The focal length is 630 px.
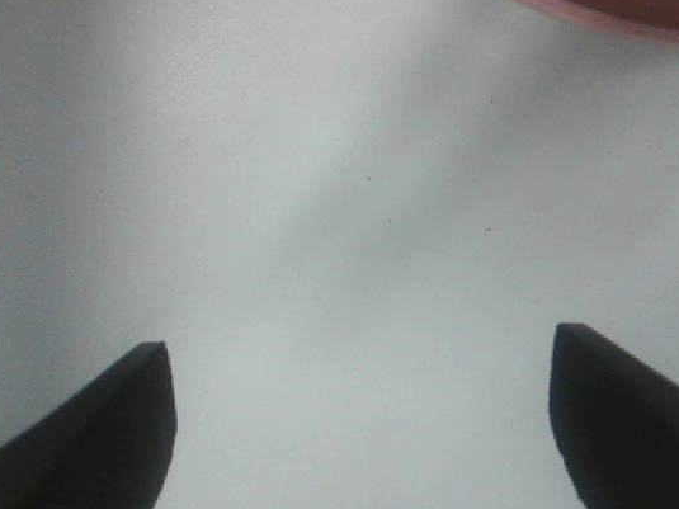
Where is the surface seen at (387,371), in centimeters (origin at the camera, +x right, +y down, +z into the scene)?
(1.8, 4.3, 23.6)

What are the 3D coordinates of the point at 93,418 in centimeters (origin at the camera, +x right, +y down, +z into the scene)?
(-3.4, 2.3, 9.1)

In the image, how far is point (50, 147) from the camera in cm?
21.5

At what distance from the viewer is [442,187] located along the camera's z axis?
0.707ft

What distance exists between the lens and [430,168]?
0.701 feet

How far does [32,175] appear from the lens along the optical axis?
218mm

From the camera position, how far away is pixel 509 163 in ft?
0.698

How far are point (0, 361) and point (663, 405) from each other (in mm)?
226

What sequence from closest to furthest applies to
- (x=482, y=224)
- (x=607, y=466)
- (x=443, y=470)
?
(x=607, y=466)
(x=482, y=224)
(x=443, y=470)

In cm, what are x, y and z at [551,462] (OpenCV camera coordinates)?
(8.0, 7.8, 24.6)

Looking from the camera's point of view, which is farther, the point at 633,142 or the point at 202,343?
the point at 202,343

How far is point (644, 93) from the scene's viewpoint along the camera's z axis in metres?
0.205

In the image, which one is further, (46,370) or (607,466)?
(46,370)

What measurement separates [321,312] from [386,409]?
4.5 centimetres

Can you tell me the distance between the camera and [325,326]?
0.760ft

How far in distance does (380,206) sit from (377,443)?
0.301 ft

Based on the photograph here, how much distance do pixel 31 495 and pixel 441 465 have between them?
0.196 metres

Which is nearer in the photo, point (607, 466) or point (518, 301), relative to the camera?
point (607, 466)

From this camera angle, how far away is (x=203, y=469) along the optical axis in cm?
24.9

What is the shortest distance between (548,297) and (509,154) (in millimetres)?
54

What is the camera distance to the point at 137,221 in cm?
22.2

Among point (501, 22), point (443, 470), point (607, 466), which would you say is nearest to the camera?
point (607, 466)

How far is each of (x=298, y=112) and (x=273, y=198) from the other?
3.1cm
